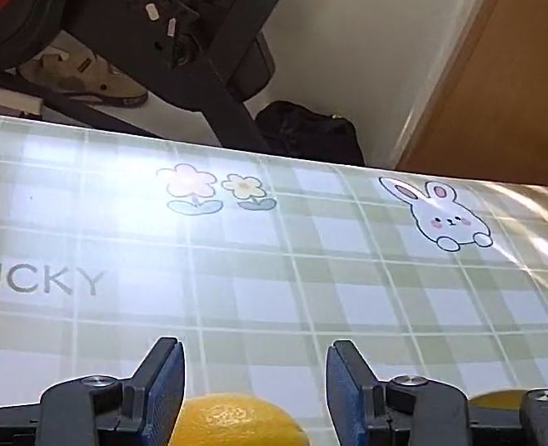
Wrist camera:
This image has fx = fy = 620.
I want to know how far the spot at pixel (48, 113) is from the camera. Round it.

Around 123 cm.

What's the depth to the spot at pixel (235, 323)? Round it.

Around 33 cm.

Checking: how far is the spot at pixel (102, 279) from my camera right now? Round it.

Around 32 cm.

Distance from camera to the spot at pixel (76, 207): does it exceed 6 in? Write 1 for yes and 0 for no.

1

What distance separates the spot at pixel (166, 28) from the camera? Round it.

Around 91 cm.

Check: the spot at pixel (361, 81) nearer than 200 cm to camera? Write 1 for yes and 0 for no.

1

